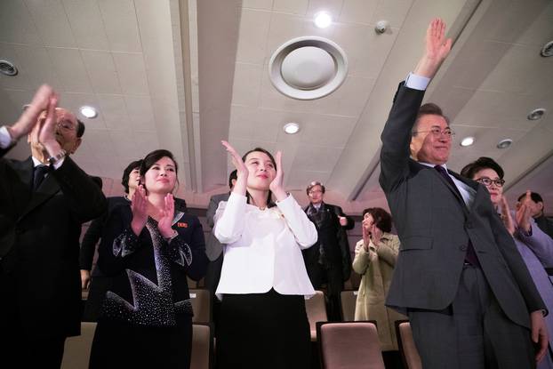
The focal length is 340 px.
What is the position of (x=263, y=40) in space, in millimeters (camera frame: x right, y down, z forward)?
(-124, -1381, 3289)

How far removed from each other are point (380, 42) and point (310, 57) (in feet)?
2.24

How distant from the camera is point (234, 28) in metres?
3.15

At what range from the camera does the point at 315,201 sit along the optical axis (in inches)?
150

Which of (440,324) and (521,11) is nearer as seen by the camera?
(440,324)

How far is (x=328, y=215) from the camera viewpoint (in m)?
3.75

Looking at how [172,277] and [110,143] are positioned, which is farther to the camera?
[110,143]

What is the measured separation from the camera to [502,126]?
4449mm

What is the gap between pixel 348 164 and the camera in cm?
521

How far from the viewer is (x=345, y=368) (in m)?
1.94

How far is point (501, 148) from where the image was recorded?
4875 mm

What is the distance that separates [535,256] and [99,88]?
411 centimetres

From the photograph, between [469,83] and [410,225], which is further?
[469,83]

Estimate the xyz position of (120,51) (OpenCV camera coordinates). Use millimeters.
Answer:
(-1514, -1294, 3328)

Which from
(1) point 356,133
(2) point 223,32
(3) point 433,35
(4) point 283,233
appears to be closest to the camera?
(3) point 433,35

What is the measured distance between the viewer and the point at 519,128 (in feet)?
14.7

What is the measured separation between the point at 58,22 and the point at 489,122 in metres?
4.86

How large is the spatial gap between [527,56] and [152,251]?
3.99 metres

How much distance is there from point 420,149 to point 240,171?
729 millimetres

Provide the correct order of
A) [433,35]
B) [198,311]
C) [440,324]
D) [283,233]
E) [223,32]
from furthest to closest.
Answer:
[223,32] → [198,311] → [283,233] → [433,35] → [440,324]

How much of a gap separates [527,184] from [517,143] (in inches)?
49.3

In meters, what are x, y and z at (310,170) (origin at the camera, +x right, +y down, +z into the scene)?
(0.53, -0.22, 5.35)

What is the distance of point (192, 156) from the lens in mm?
4641
